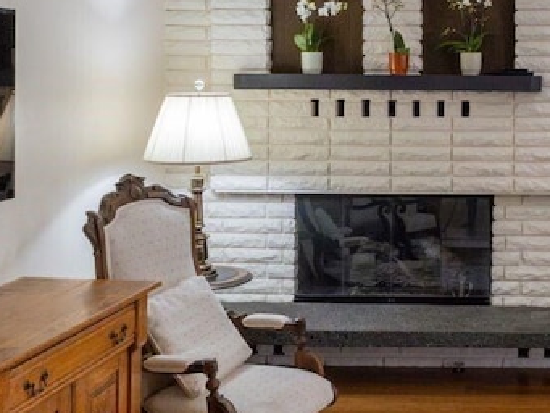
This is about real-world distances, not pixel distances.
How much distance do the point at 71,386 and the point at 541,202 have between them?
3.11 m

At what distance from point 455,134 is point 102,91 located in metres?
1.87

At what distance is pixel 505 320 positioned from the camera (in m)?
5.06

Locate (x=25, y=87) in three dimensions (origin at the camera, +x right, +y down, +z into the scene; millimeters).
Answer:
(-940, -448, 3916)

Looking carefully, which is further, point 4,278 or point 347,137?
point 347,137

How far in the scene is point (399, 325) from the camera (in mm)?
4977

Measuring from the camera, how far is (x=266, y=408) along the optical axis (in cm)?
371

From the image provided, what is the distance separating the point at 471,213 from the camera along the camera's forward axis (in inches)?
213

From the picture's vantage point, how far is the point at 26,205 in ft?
13.0

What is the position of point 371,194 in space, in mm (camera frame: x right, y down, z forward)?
(517, -65, 5418)

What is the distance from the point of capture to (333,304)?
214 inches

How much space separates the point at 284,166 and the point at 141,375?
6.63ft

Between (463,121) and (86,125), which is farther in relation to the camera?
(463,121)

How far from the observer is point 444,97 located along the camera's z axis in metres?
5.33

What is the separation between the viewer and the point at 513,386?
16.9 ft

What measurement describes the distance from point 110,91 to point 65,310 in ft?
5.93

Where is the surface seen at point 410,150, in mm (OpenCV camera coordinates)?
(719, -296, 5371)

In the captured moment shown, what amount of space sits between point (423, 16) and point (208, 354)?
93.4 inches

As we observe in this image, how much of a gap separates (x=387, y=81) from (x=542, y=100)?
0.83 metres

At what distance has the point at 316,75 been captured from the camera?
5275 millimetres
